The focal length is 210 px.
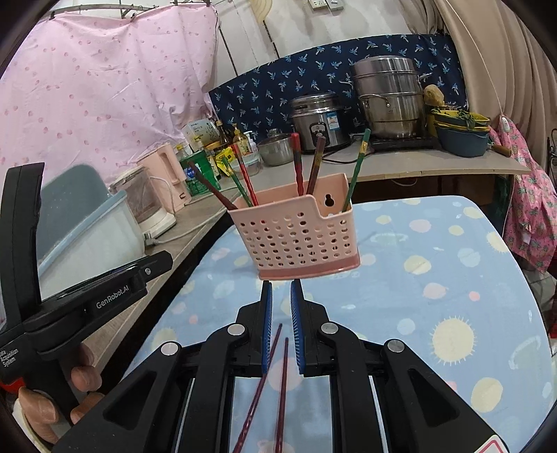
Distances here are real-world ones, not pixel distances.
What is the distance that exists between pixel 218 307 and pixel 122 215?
0.970 ft

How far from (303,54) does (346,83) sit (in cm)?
27.0

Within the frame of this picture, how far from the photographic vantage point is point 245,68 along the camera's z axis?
3.324 ft

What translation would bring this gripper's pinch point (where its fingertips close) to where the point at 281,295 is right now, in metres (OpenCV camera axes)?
(0.001, 0.064, 0.215)

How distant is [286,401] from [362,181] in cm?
58.1

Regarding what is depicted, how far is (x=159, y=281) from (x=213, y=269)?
0.126 meters

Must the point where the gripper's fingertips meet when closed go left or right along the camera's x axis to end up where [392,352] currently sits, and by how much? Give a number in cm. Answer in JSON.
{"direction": "right", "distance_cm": 3.9}

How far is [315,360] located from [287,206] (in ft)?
0.801

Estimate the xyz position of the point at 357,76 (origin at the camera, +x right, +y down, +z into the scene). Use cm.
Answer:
(28.7, -58.3, 60.2)

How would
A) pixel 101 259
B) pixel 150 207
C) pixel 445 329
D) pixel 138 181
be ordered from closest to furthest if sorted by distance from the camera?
pixel 445 329 < pixel 101 259 < pixel 138 181 < pixel 150 207

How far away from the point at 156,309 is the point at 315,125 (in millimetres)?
839

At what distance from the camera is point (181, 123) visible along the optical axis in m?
0.968

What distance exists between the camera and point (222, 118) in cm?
117.3

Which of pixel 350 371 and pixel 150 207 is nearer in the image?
pixel 350 371

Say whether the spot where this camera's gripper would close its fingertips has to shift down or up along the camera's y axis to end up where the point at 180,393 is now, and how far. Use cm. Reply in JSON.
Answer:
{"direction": "down", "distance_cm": 1.9}

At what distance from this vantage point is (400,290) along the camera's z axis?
0.887 feet

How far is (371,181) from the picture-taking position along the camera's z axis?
59.0 cm

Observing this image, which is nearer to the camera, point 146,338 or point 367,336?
point 367,336

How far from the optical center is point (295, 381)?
215mm

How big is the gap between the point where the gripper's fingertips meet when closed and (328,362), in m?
0.067

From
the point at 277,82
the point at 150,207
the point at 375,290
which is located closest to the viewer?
the point at 375,290

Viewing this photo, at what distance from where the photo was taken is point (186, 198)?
0.755 m

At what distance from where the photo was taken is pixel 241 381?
232 millimetres

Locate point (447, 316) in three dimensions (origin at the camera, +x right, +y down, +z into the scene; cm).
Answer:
(21.8, 10.7, 20.3)

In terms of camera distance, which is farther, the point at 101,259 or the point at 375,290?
the point at 101,259

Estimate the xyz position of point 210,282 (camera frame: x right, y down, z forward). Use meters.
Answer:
(-0.145, 0.101, 0.429)

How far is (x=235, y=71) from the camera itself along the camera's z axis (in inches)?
40.71
